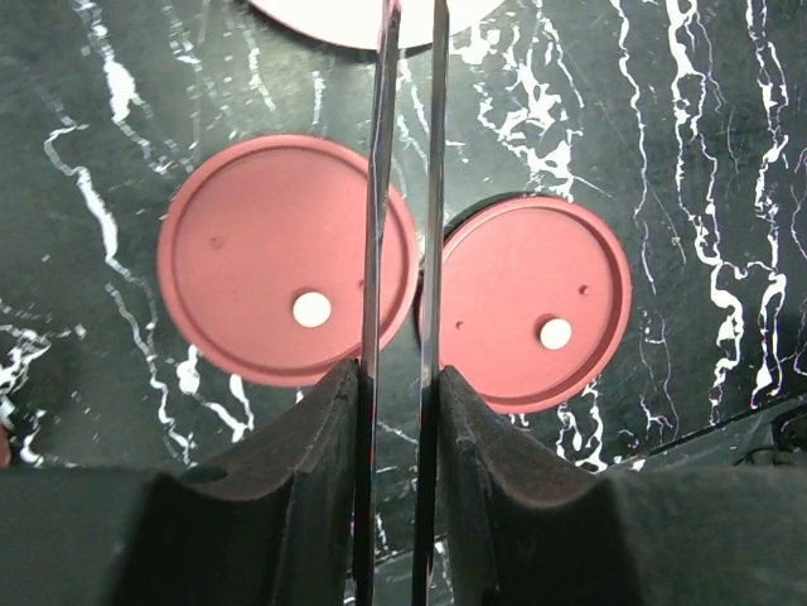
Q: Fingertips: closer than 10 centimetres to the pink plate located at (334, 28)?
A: no
